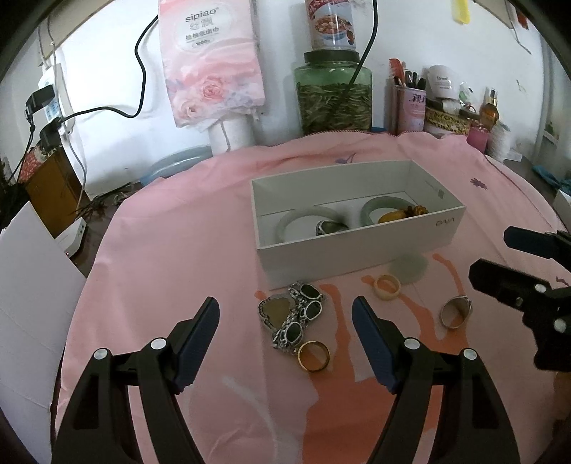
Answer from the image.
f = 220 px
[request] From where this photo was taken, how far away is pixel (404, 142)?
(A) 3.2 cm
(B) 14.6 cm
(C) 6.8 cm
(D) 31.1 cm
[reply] D
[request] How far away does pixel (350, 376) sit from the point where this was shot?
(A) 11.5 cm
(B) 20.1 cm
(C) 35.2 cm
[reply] A
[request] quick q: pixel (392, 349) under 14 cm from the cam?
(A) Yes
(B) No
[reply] A
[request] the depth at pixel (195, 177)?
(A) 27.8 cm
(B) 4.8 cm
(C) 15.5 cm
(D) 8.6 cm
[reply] A
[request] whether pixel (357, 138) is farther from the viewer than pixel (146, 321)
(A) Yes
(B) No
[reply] A
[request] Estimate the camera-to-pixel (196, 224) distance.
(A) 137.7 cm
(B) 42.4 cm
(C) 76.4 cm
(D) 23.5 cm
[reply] D
